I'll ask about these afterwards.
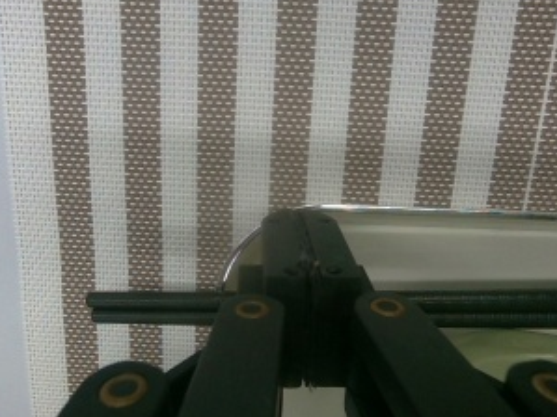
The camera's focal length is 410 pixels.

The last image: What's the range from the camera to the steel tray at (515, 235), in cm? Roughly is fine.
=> approx. 13cm
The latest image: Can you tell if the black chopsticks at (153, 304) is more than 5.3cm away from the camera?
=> yes
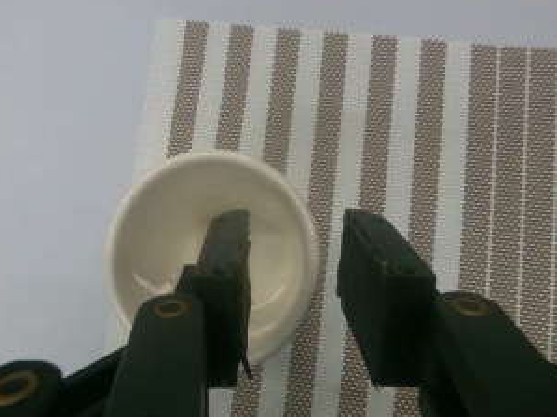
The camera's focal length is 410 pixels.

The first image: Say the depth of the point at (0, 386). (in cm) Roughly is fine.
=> approx. 14cm
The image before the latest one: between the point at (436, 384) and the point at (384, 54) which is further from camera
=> the point at (384, 54)
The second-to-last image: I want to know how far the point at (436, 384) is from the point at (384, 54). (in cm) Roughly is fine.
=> approx. 9cm
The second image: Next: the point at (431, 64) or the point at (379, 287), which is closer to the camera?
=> the point at (379, 287)
